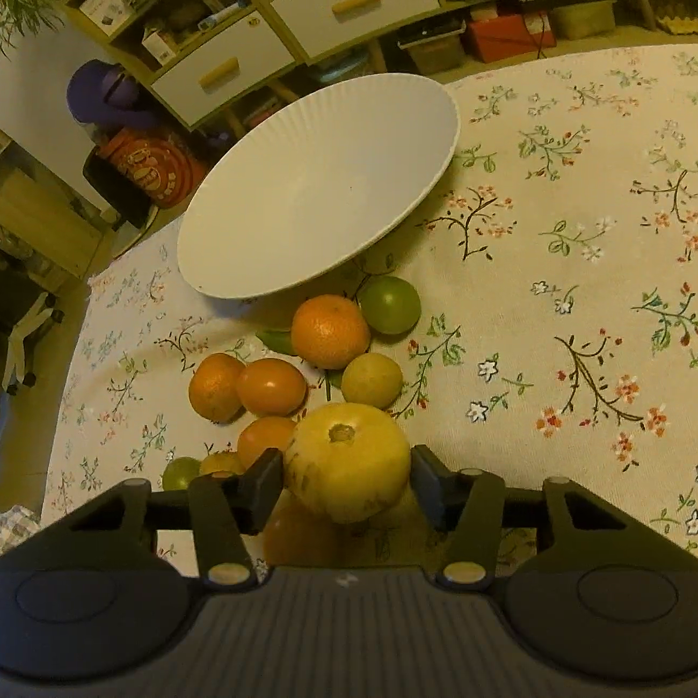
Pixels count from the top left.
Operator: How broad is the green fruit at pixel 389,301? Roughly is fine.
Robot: ~3 centimeters.
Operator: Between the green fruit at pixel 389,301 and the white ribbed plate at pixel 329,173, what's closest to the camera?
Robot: The green fruit.
